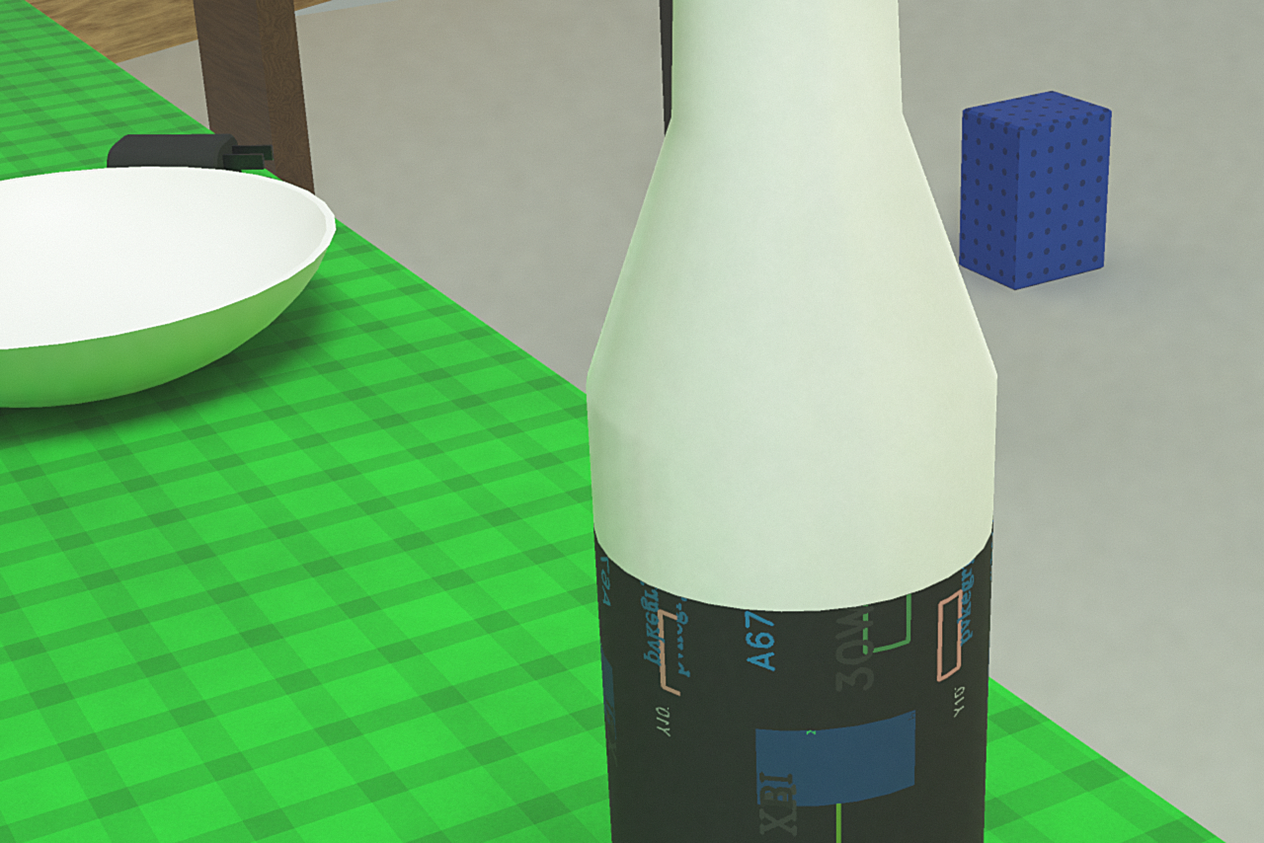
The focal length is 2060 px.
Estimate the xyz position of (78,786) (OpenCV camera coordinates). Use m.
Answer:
(-0.123, 0.081, 0.460)

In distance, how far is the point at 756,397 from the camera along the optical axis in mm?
276

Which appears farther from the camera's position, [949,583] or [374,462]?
[374,462]

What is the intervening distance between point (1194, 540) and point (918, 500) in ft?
7.364

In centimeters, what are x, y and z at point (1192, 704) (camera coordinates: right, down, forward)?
(57.3, 28.9, 211.0)

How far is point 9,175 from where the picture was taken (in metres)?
0.904

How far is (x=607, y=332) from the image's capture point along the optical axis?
0.971ft

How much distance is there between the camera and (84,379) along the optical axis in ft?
2.040

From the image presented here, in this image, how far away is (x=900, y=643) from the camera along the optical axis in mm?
290

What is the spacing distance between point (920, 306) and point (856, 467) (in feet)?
0.078

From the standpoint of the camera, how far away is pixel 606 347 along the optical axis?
29.4cm

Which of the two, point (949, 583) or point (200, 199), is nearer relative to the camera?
point (949, 583)

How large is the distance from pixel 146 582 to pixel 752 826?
11.34 inches

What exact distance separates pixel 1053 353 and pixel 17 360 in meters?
2.501

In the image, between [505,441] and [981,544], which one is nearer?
[981,544]

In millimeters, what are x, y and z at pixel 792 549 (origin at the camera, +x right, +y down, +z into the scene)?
(22, 17, 281)

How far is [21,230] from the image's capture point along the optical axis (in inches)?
29.69

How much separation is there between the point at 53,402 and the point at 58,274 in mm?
123

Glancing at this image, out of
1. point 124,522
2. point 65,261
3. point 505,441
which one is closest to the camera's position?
point 124,522

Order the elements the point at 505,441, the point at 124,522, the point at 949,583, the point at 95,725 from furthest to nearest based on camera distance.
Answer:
the point at 505,441
the point at 124,522
the point at 95,725
the point at 949,583

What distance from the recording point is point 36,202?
759 millimetres

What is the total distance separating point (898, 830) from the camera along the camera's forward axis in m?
0.303
